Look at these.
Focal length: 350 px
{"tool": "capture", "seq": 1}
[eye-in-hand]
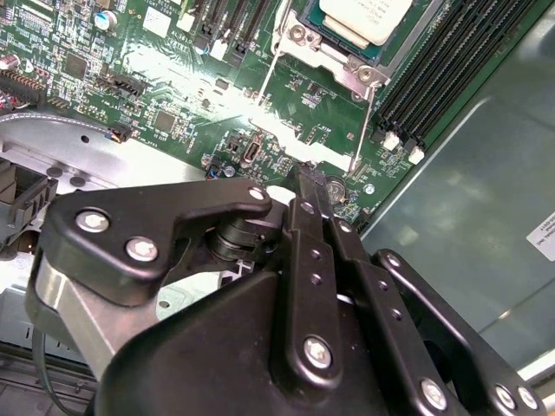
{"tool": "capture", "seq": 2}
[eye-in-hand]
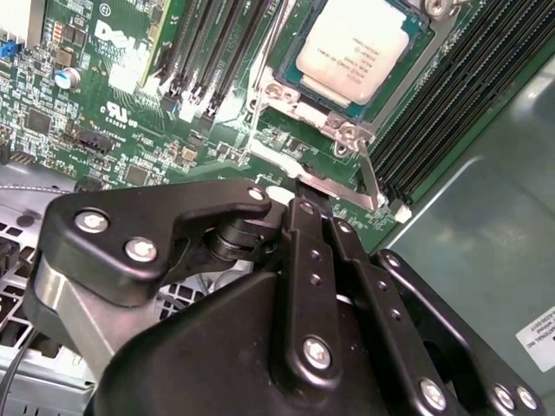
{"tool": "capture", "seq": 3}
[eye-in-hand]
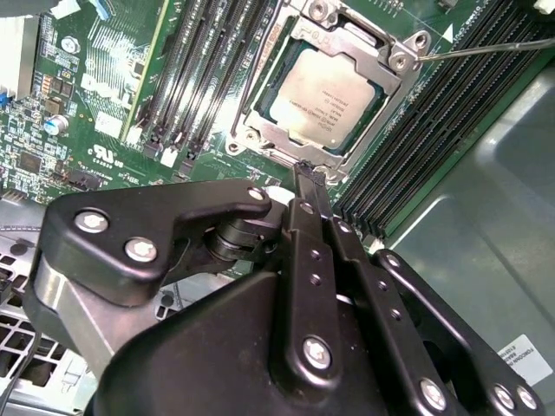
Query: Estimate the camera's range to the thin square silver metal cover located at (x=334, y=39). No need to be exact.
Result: 16 cm from the camera.
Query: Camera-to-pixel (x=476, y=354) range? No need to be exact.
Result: That's 9 cm.
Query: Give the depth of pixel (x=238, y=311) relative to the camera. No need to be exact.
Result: Depth: 7 cm.
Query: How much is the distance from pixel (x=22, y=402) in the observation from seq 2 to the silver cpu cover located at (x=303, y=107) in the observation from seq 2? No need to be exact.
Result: Around 24 cm, point to point.
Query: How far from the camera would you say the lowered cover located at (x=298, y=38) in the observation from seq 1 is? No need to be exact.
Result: The depth is 19 cm.
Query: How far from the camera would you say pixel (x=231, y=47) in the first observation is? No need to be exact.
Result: Approximately 18 cm.
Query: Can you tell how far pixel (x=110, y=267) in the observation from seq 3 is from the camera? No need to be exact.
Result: Its depth is about 7 cm.
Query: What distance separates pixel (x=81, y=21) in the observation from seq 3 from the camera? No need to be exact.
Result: 16 cm or so.
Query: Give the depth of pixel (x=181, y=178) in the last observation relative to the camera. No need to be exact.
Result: 21 cm, roughly.
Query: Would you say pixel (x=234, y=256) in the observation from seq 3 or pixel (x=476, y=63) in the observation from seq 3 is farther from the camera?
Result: Pixel (x=476, y=63) in the observation from seq 3 sits farther back.
